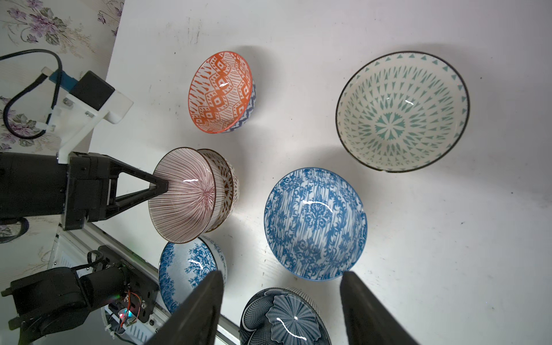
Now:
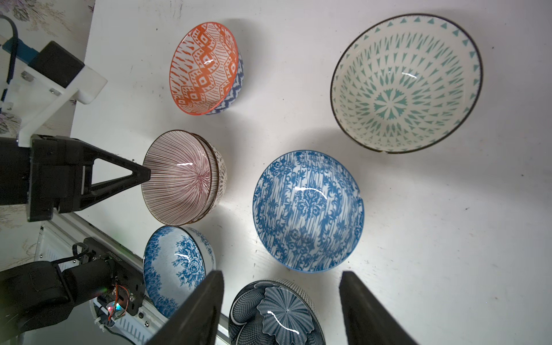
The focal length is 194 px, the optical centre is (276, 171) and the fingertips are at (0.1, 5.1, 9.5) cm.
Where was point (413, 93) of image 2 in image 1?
[411, 117]
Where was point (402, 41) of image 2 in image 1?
[399, 72]
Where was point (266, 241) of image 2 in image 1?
[276, 250]
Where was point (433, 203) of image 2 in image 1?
[432, 217]
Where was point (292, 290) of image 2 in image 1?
[301, 297]
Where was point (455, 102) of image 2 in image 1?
[447, 128]
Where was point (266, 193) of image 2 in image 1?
[276, 206]
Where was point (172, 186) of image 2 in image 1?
[178, 203]
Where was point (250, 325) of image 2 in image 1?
[259, 332]
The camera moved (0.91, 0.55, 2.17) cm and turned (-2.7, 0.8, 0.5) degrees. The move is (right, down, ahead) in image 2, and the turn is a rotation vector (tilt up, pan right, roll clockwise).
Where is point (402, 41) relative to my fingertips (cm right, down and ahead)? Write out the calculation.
Match in image 1: (399, 72)
Lens distortion: small
Without the rotation = (399, 72) rotated by (2.7, -0.8, -0.5) degrees = (397, 60)
Shift in y = 60 - 41 = 19 px
Pixels from centre = 60 - 171 = -111 px
Depth = (focal length × move down - pixels from centre × move ahead) / shift = (194 × 0.55 - (-111) × 2.17) / 19 = (106.7 - (-240.87)) / 19 = 347.57 / 19 = 18.3 cm
Right of the camera ≈ 11.8 cm
Down from the camera ≈ -11.5 cm
Offset = (right, down, depth) - fingertips = (11.8, -11.5, 18.3) - (0.1, 5.1, 9.5) = (11.7, -16.6, 8.8) cm
Is that point where the fingertips would close? no
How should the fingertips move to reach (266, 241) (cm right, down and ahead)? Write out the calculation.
Match in image 1: (276, 250)
Lens distortion: small
Without the rotation = (276, 250) rotated by (2.7, -0.8, -0.5) degrees = (274, 240)
Shift in x = 274 - 266 = 8 px, too small to triangulate
Depth by eye ≈ 21.6 cm
Right of the camera ≈ -1.1 cm
Down from the camera ≈ 7.2 cm
Offset = (right, down, depth) - fingertips = (-1.1, 7.2, 21.6) - (0.1, 5.1, 9.5) = (-1.2, 2.1, 12.1) cm
Is that point where the fingertips would close? no
